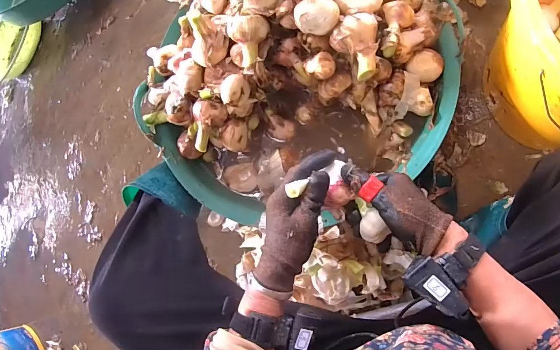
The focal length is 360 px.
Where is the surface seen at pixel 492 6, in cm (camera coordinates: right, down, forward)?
(44.9, -40.0, 62.9)

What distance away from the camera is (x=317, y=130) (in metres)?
0.61

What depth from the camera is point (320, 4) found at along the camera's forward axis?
43.0 cm

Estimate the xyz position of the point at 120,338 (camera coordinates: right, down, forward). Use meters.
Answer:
(-0.214, 0.197, 0.389)

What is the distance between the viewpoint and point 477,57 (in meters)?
0.63

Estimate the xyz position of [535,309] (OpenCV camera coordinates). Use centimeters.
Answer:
(24.8, 12.8, 26.4)

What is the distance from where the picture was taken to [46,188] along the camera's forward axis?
3.339 feet

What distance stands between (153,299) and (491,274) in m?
0.38

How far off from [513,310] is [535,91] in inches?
12.36

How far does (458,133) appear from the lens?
2.071ft

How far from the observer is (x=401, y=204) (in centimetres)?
34.0

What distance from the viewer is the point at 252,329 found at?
34.1 centimetres

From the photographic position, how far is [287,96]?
0.65 m

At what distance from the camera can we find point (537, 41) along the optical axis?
1.043ft
